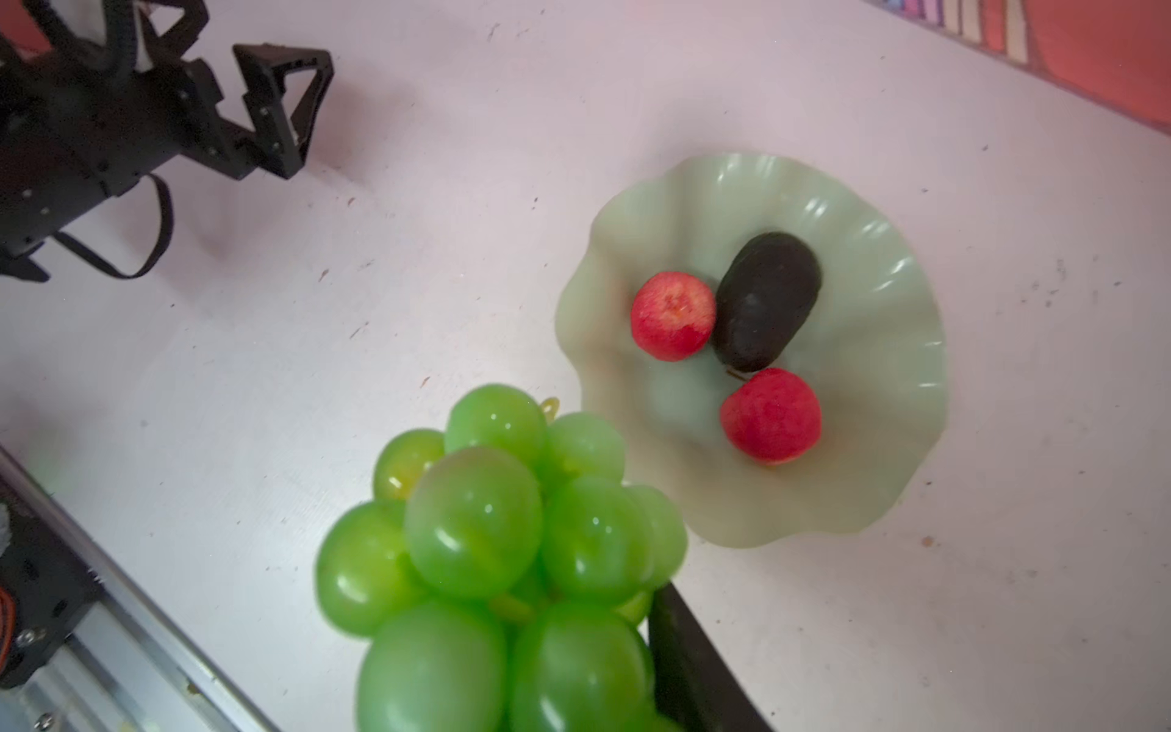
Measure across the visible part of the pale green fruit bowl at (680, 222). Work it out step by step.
Real size ≈ 22.1 cm
Edges: (670, 170), (846, 532)
Size in the image = sqrt((846 - 670)^2 + (532 - 170)^2) = 403 px
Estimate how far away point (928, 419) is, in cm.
23.5
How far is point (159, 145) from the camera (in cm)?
24.2
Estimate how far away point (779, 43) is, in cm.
36.2
